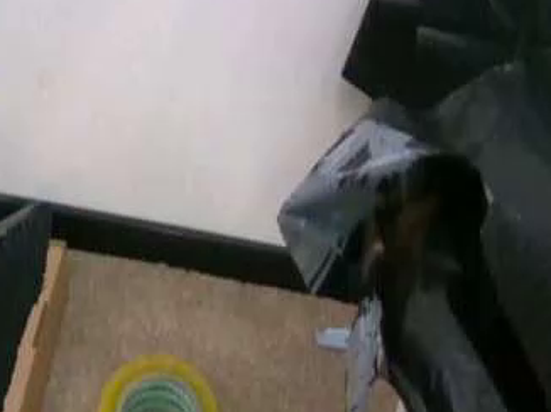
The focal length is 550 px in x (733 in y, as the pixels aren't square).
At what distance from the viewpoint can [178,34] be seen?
0.577 metres

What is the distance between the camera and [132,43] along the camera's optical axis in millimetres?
579

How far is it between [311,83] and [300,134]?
0.048 metres

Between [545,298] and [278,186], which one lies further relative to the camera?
[278,186]

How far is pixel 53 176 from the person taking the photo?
650 mm

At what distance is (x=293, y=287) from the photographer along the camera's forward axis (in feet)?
2.369

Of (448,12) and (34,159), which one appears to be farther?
(34,159)

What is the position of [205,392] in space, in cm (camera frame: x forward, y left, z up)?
(55.6, 7.2, -14.6)

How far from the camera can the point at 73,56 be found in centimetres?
58.3

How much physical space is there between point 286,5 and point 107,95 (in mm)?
214

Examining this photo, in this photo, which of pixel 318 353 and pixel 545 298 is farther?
pixel 318 353

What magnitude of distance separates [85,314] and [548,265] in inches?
23.77

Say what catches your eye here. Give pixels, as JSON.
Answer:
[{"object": "bag", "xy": [545, 374]}]

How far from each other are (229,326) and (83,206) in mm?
217

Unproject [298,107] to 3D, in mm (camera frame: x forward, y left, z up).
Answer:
(617, -25, 82)

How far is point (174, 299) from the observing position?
677 mm

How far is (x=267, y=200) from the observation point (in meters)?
0.671

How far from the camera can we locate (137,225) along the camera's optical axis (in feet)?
2.239
